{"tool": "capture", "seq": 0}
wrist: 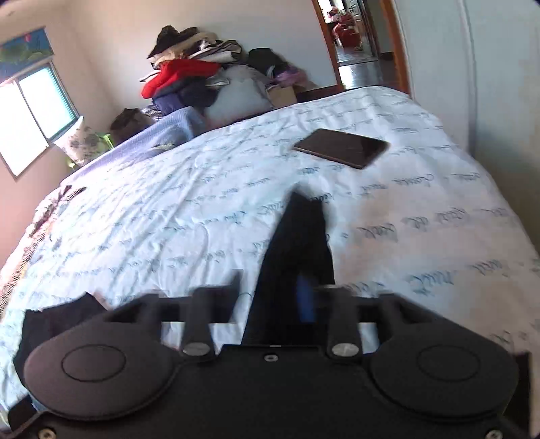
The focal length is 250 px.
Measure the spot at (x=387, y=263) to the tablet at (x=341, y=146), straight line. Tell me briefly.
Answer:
That's roughly 22.6 centimeters.
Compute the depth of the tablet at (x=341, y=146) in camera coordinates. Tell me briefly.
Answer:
Looks like 37.1 centimeters.
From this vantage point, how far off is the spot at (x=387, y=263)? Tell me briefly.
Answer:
About 20.3 centimeters from the camera.
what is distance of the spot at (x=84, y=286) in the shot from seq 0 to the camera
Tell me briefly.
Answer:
Roughly 36.2 centimeters.
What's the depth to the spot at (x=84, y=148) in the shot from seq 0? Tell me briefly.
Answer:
I'd estimate 194.3 centimeters.
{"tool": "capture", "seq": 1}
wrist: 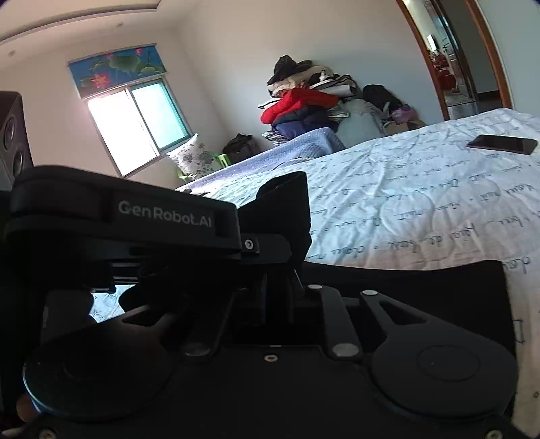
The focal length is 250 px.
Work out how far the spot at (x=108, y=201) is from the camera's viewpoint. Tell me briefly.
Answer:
The depth is 5.3 centimeters.
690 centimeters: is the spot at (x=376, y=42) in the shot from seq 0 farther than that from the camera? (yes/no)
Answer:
No.
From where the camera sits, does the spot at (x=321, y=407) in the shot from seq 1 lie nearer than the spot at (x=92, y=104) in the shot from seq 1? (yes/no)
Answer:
Yes.
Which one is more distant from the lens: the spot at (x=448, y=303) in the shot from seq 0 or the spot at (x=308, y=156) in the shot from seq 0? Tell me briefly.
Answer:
That would be the spot at (x=308, y=156) in the shot from seq 0.
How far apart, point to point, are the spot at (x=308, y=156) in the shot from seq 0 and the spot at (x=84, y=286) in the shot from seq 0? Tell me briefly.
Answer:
Estimated: 46.7 centimeters.
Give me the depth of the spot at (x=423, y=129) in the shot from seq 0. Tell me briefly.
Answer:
It's roughly 32.2 centimeters from the lens.
